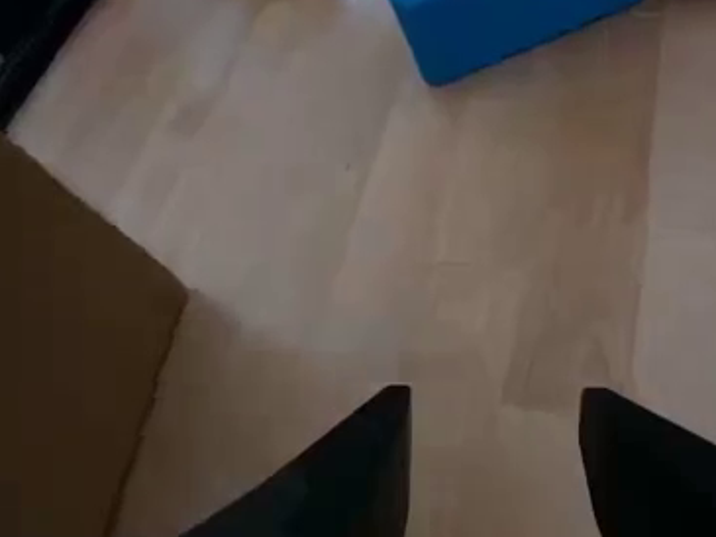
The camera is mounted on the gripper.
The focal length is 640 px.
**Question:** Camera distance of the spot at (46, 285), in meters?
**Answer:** 0.25

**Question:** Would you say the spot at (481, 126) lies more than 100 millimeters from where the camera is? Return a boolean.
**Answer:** True

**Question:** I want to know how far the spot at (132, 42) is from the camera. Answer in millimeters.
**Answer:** 508

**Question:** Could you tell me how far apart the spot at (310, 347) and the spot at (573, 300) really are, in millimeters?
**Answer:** 110

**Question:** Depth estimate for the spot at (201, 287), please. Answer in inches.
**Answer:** 13

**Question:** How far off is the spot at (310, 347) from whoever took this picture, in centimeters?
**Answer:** 27

